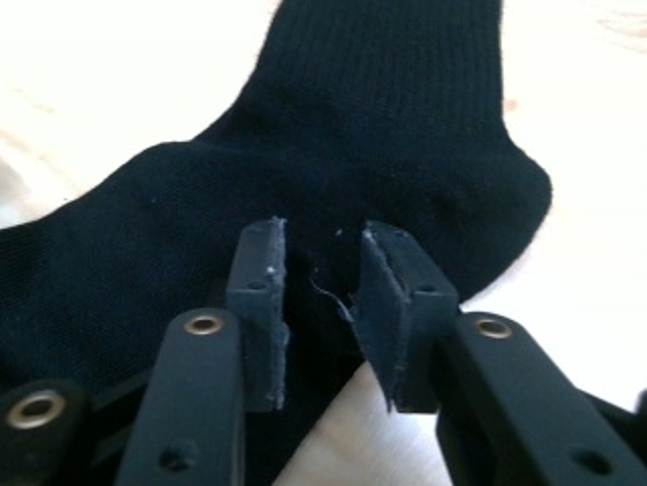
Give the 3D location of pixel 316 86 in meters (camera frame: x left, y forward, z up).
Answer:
(0.002, 0.124, 0.044)

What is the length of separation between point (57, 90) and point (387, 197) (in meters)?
0.114

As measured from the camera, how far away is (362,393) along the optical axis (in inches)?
3.66

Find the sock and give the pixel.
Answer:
(385, 122)

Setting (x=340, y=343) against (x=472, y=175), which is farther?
(x=472, y=175)

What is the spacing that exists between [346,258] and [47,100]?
113 millimetres

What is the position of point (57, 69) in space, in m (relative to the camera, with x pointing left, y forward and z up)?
(0.091, 0.142, 0.059)

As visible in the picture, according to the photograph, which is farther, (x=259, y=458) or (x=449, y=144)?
(x=449, y=144)

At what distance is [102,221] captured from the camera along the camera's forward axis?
10.1 centimetres

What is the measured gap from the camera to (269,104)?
4.75 inches

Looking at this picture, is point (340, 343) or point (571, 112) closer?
point (340, 343)

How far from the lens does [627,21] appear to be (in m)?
0.177

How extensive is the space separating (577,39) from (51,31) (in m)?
0.193

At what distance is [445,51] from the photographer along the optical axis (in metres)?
0.143

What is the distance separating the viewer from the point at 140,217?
0.103 metres

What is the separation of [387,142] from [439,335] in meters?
0.063

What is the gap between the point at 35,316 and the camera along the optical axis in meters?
0.089

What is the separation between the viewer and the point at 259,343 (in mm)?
72
